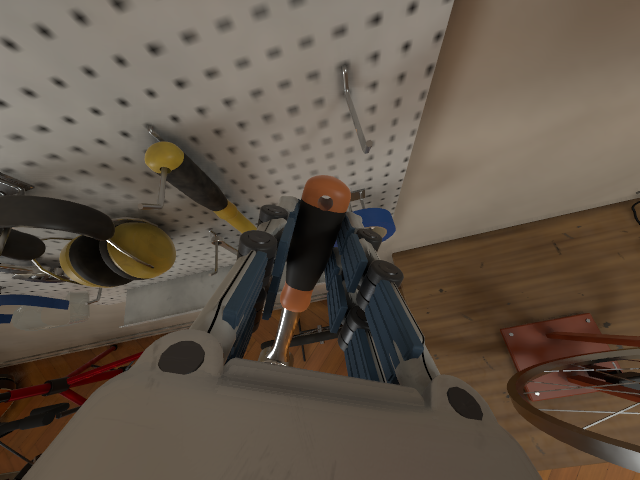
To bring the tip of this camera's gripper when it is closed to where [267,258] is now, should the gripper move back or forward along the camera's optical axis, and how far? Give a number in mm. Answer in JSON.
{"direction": "back", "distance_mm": 60}

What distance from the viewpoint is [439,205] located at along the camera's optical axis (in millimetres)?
556

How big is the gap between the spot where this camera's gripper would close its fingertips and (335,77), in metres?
0.15

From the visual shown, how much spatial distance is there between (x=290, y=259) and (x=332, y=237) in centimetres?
3.3

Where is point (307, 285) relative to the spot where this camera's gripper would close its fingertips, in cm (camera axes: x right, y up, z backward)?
(-0.4, -2.6, -1.7)

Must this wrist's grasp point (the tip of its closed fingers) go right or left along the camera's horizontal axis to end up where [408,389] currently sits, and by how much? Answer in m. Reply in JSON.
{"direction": "right", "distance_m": 0.026}

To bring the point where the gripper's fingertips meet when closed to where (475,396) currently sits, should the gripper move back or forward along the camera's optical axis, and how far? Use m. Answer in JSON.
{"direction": "back", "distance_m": 0.092}

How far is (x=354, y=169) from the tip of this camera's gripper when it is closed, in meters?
0.21

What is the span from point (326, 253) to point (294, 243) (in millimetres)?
22

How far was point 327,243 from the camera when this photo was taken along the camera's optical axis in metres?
0.15

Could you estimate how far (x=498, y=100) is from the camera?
0.29 metres

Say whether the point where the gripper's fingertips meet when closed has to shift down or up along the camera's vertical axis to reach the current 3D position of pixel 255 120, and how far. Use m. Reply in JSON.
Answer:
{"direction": "up", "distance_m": 0.121}

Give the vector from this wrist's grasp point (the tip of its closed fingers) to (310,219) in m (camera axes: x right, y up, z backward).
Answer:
(-0.001, 0.018, 0.008)

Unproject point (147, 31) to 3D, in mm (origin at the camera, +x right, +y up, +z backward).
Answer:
(-110, 133, -151)

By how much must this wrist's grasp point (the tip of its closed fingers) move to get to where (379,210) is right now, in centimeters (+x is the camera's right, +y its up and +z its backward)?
(9.8, 5.3, -22.3)

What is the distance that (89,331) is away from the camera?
4.217 feet

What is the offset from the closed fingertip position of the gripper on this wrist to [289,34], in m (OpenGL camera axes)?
(-0.017, 0.151, -0.018)

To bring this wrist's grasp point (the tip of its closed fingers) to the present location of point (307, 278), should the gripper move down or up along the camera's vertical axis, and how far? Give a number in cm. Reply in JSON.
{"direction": "down", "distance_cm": 2.0}

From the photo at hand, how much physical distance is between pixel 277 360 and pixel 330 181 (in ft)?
0.54

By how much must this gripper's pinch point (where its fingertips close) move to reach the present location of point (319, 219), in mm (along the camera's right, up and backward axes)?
(4, 18, 9)
